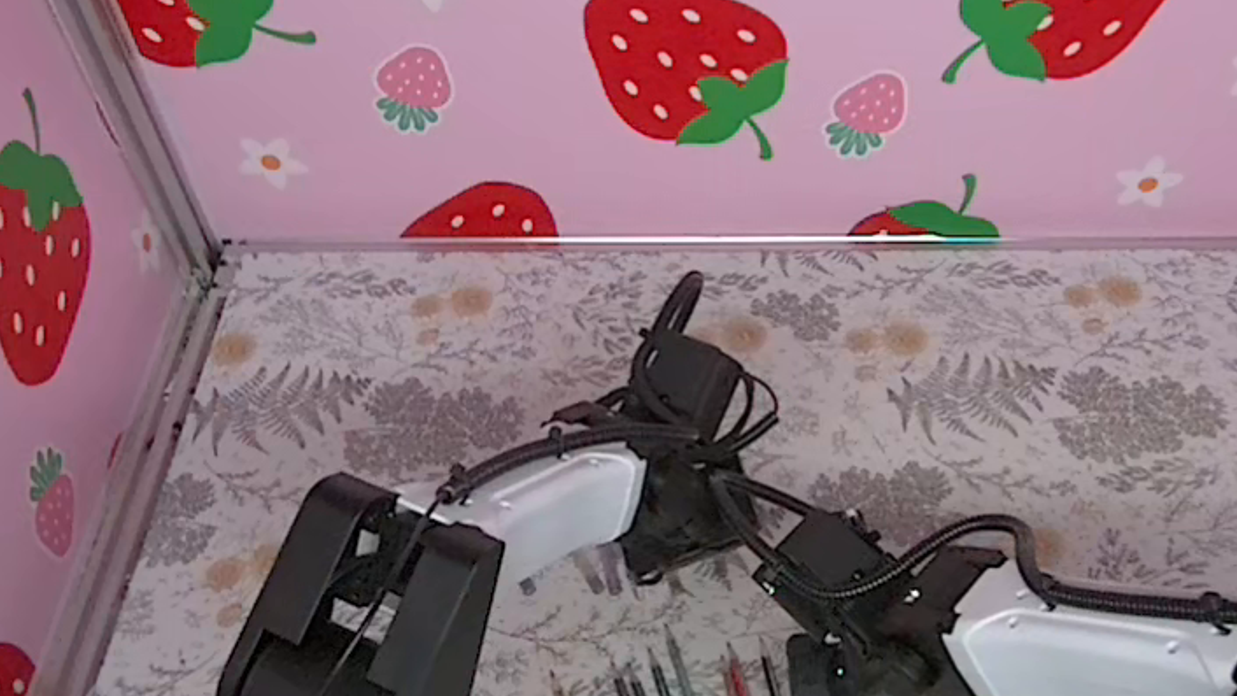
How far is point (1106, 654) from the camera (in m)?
0.584
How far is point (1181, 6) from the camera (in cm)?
107.8
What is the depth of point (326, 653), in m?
0.560
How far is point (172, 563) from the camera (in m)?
1.020
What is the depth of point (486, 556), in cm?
55.2
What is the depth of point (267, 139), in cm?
118.5
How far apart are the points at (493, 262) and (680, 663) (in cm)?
46.5
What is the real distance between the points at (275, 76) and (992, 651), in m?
0.813
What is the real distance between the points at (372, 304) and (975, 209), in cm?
58.2
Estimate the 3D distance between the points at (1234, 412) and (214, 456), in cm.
88.0
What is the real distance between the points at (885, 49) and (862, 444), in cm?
34.4
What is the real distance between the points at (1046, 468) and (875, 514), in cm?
15.6
